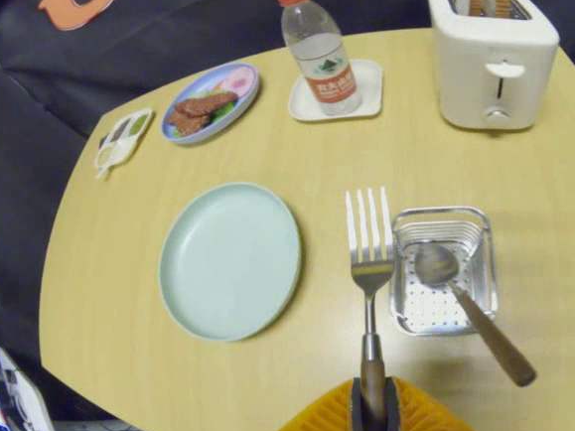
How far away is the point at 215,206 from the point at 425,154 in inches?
10.90

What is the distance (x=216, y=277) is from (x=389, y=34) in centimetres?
55.1

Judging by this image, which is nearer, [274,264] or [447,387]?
[447,387]

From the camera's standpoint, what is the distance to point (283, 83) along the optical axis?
52.1cm

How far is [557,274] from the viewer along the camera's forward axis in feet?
0.742

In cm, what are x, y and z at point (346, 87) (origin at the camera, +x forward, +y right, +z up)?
(37.2, 6.3, 18.7)

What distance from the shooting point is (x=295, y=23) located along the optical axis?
275mm

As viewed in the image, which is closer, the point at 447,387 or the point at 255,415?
the point at 447,387

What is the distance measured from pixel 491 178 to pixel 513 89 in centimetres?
12.1

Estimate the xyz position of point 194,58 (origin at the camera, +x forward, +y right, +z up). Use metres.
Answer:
(0.722, -0.280, 0.472)

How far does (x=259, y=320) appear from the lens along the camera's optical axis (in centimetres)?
32.8

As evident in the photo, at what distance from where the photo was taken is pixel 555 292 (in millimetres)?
220

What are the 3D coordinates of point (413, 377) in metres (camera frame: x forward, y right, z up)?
(0.244, 0.108, -0.173)

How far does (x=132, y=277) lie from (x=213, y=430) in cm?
28.2

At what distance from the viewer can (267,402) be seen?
11.41 inches

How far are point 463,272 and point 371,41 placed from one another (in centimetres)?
49.2

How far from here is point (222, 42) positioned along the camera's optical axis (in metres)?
0.673

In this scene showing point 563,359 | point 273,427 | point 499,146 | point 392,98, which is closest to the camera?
point 563,359

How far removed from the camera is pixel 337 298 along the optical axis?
31.4 centimetres

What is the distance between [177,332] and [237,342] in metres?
0.100

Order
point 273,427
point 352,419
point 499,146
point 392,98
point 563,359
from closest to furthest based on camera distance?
1. point 352,419
2. point 563,359
3. point 273,427
4. point 499,146
5. point 392,98

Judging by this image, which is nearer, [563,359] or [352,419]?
[352,419]

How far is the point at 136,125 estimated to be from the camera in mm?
635
